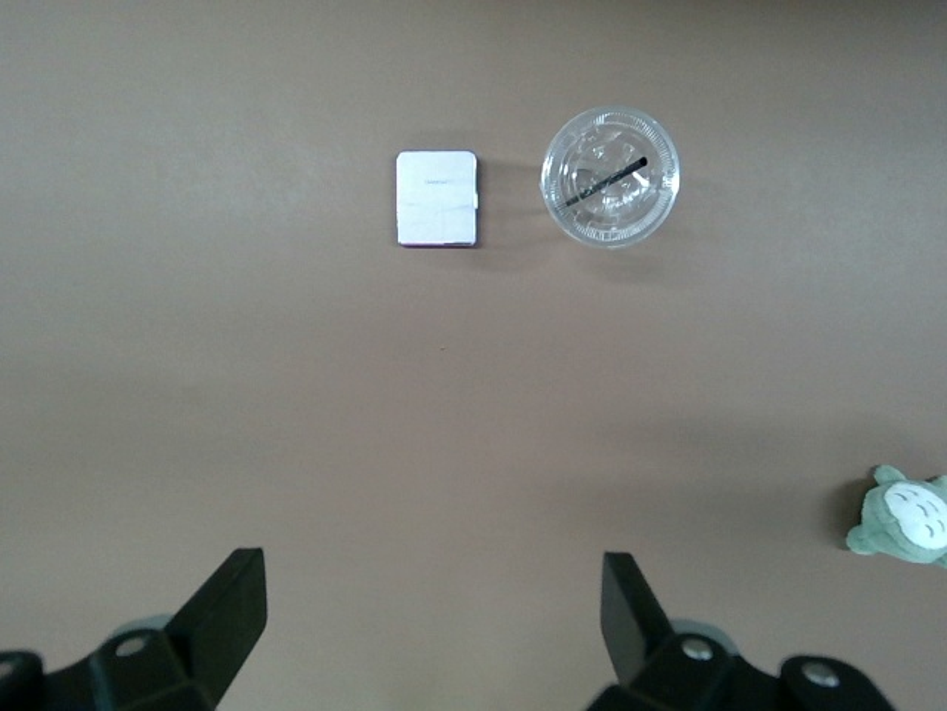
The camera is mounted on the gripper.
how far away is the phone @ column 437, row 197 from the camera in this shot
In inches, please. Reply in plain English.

The phone @ column 437, row 197 lies at roughly 21.2 in from the camera.

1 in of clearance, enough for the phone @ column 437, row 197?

no

